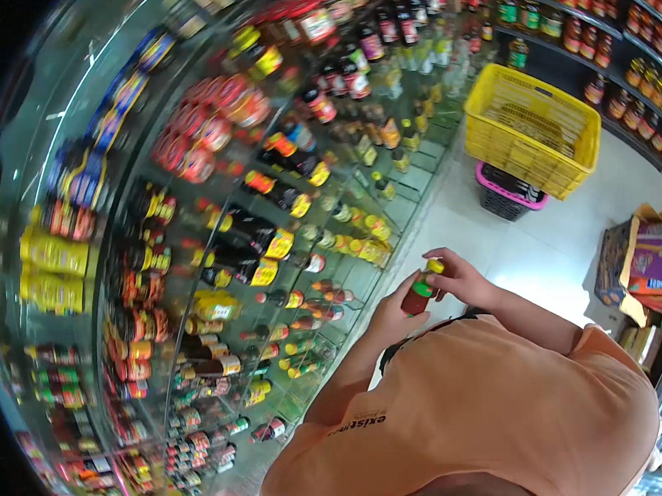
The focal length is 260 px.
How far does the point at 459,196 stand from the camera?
1543mm

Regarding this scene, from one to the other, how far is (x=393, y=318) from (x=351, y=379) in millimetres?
145

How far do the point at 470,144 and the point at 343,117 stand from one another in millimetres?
562

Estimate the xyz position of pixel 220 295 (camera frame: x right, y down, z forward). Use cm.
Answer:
(-35.1, 14.6, 75.2)

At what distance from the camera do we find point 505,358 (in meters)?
0.234

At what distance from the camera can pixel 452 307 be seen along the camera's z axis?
4.714ft

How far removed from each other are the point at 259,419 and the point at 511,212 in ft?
7.674

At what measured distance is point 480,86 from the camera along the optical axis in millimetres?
763

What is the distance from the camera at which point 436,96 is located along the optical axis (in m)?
1.179

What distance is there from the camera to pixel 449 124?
127.8 cm

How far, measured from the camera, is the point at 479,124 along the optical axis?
2.553ft

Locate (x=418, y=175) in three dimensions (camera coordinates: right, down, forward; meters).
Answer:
(0.549, -0.469, 1.535)

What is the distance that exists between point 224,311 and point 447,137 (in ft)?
4.826

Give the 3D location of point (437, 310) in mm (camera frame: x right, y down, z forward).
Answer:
(673, 404, 1512)

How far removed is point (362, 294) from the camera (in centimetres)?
132.4

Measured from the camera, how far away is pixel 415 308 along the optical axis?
0.459m
